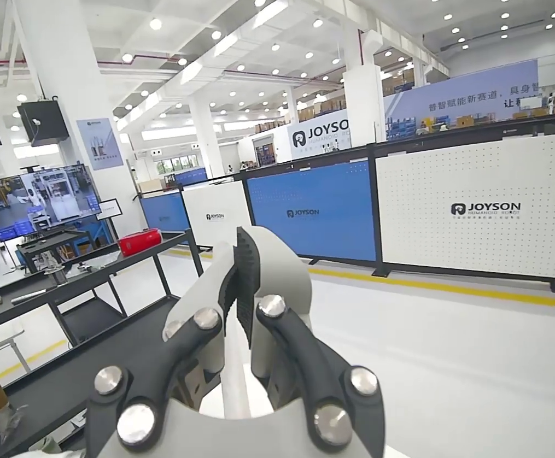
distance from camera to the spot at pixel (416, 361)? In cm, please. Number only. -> 155.2
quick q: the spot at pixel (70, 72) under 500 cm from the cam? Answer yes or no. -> Yes
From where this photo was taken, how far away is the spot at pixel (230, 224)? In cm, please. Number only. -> 336.7
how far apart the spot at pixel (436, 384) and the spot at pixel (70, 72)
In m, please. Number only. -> 4.767
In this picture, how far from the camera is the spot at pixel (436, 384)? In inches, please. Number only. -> 54.6
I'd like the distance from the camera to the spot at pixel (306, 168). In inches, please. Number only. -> 104.2
